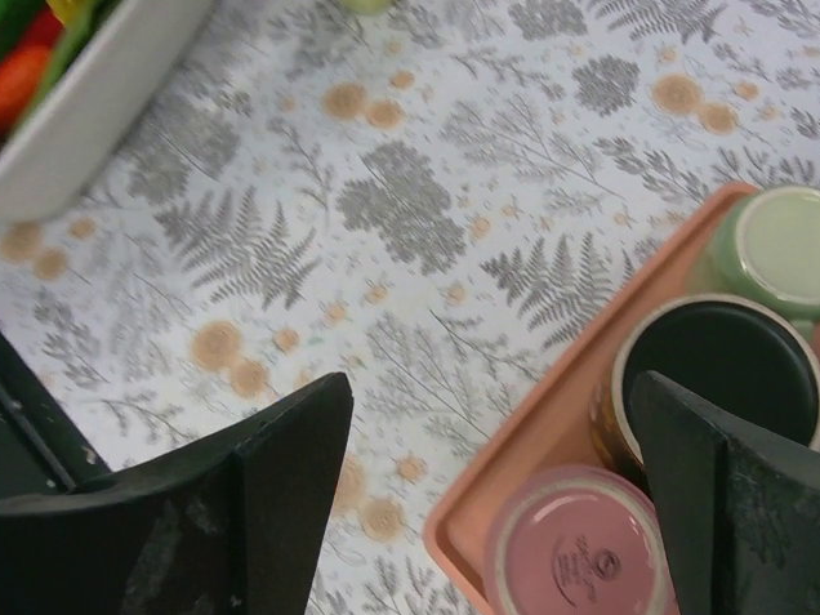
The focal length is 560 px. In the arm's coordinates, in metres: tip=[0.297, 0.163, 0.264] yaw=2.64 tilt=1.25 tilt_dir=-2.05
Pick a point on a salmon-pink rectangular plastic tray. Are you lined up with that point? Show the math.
Salmon-pink rectangular plastic tray: at (543, 439)
Going straight down, the gripper lands at: (522, 472)
Offset right in the image ≈ 0.014 m
Offset up in the image ≈ 0.022 m
Image right, in the arm's axes = (cos(yaw), sin(yaw)) = (cos(2.64), sin(2.64)) = (-0.877, 0.481)
Image up, in the arm's axes = (-sin(yaw), cos(yaw)) = (-0.481, -0.877)
Move = offset right * image right + offset up * image up = 0.014 * (-0.877, 0.481) + 0.022 * (-0.481, -0.877) = (-0.023, -0.013) m
Goal = tip + move = (0.297, 0.163) + (-0.023, -0.013) = (0.274, 0.150) m
Length of the move = sqrt((-0.023)^2 + (-0.013)^2) = 0.026 m
Lined up (within 0.02 m)? 0.026 >= 0.02, so no
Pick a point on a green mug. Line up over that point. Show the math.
Green mug: at (787, 254)
Going straight down, the gripper lands at: (522, 472)
Offset right in the image ≈ 0.151 m
Offset up in the image ≈ 0.105 m
Image right, in the arm's axes = (cos(yaw), sin(yaw)) = (cos(2.64), sin(2.64)) = (-0.877, 0.481)
Image up, in the arm's axes = (-sin(yaw), cos(yaw)) = (-0.481, -0.877)
Move = offset right * image right + offset up * image up = 0.151 * (-0.877, 0.481) + 0.105 * (-0.481, -0.877) = (-0.183, -0.019) m
Goal = tip + move = (0.297, 0.163) + (-0.183, -0.019) = (0.114, 0.144) m
Length of the move = sqrt((-0.183)^2 + (-0.019)^2) = 0.184 m
Lined up to begin with (within 0.02 m)? 0.184 >= 0.02, so no
